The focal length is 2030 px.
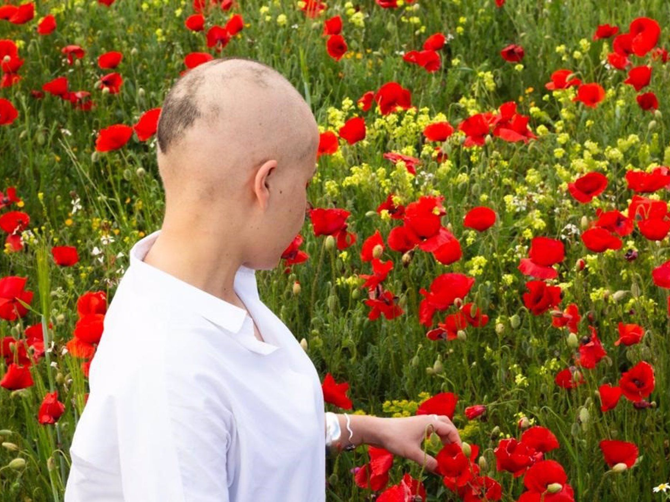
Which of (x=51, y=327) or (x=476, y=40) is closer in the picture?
(x=51, y=327)

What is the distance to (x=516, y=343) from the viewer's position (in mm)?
4876

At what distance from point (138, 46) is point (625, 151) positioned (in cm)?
258

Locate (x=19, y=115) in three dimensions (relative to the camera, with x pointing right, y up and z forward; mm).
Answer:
(-1205, 517, 7753)

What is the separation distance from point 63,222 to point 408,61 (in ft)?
4.90

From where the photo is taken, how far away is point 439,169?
5.90 meters

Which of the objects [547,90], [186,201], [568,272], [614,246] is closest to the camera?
[186,201]

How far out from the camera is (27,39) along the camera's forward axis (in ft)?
28.6

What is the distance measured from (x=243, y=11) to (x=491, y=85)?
7.28ft

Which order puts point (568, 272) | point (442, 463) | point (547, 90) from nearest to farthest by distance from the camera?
point (442, 463) → point (568, 272) → point (547, 90)

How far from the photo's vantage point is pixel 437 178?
6222 millimetres

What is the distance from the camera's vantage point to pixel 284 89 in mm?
2870

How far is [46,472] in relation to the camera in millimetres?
4421

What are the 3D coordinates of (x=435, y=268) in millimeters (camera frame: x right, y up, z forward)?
(272, -47, 5505)

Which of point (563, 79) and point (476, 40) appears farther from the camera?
point (476, 40)

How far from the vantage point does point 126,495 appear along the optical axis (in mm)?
2732

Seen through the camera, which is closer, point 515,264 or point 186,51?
point 515,264

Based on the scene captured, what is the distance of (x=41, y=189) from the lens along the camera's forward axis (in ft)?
22.7

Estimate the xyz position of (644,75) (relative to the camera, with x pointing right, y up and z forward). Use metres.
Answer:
(0.97, 0.55, 6.32)

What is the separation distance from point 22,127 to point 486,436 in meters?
3.32

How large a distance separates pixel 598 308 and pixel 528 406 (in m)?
0.53

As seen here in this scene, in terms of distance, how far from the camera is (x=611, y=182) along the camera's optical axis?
6358 mm

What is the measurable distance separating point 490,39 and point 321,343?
3.67 m
